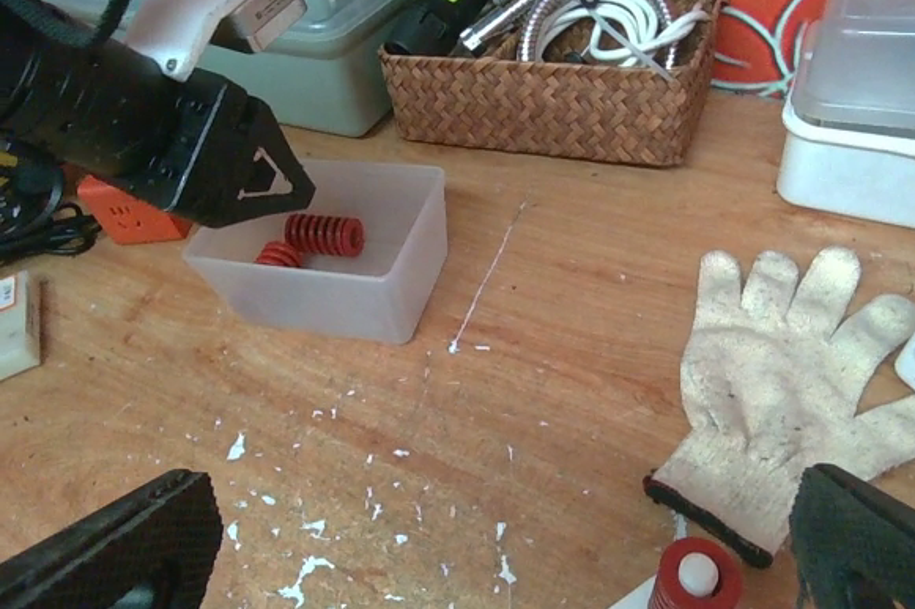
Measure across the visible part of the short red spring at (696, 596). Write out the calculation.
True size ≈ 2.9 cm
Edge pixels: (654, 585), (735, 606)
Size in pixels = sqrt((735 - 654)^2 + (606 - 585)^2) = 84 px
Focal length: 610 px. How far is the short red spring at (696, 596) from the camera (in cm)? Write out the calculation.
Distance from the camera = focal length * true size / size in pixels = 610 * 2.9 / 84 = 21.1 cm
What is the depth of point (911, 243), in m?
0.419
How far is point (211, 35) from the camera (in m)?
0.276
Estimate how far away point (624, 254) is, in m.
0.441
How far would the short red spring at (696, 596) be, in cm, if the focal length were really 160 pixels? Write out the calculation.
Distance from the camera = focal length * true size / size in pixels = 160 * 2.9 / 84 = 5.5 cm
